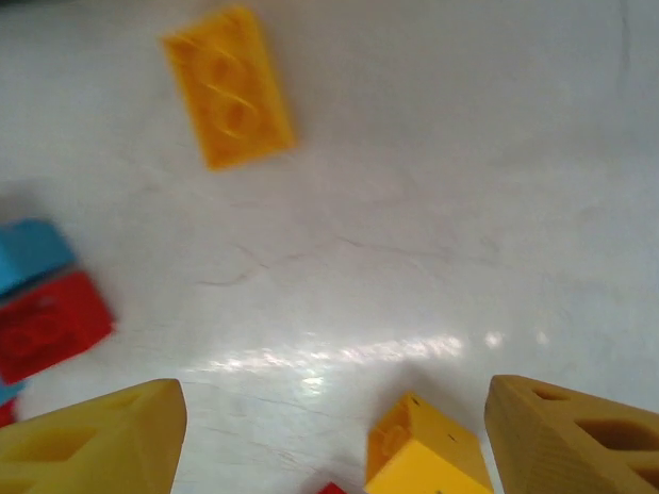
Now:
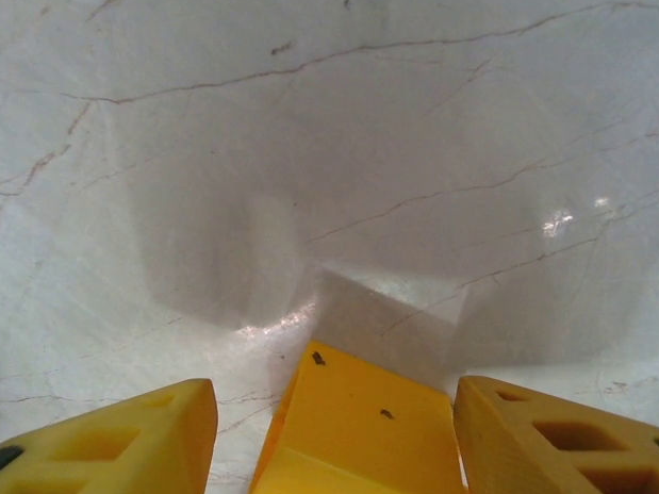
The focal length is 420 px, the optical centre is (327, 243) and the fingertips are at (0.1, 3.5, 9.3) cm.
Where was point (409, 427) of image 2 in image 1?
[462, 447]
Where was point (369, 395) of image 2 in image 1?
[443, 426]
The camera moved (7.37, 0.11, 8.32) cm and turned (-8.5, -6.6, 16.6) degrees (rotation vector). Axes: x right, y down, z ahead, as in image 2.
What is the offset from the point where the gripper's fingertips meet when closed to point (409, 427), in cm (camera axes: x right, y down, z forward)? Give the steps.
Match in image 1: (462, 447)
Lens distortion: small
With the camera's turn undone = (462, 447) rotated by (8.5, 6.6, -16.6) degrees = (553, 331)
Disparity in x = 553 − 409 = 144 px
Pixels from centre = 553 − 327 = 226 px
Depth = (focal length × move right − pixels from centre × move ahead) / disparity = (420 × 7.37 − 226 × 8.32) / 144 = (3095.4 − 1880.32) / 144 = 1215.08 / 144 = 8.4 cm
Right of the camera = (x − centre x) × depth / focal length = (409 − 327) × 8.4 / 420 = 1.6 cm
Down from the camera = (y − centre y) × depth / focal length = (427 − 243) × 8.4 / 420 = 3.7 cm
Offset = (right, down, depth) − fingertips = (1.6, 3.7, 8.4) − (0.1, 3.5, 9.3) = (1.5, 0.2, -0.9) cm
Between the fingers? yes
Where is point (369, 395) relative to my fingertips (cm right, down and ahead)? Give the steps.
Match in image 1: (443, 426)
Lens distortion: small
With the camera's turn undone = (443, 426) rotated by (8.5, 6.6, -16.6) degrees = (529, 316)
Disparity in x = 529 − 369 = 160 px
Pixels from centre = 529 − 327 = 202 px
Depth = (focal length × move right − pixels from centre × move ahead) / disparity = (420 × 7.37 − 202 × 8.32) / 160 = (3095.4 − 1680.64) / 160 = 1414.76 / 160 = 8.8 cm
Right of the camera = (x − centre x) × depth / focal length = (369 − 327) × 8.8 / 420 = 0.9 cm
Down from the camera = (y − centre y) × depth / focal length = (395 − 243) × 8.8 / 420 = 3.2 cm
Offset = (right, down, depth) − fingertips = (0.9, 3.2, 8.8) − (0.1, 3.5, 9.3) = (0.8, -0.3, -0.5) cm
Between the fingers? yes
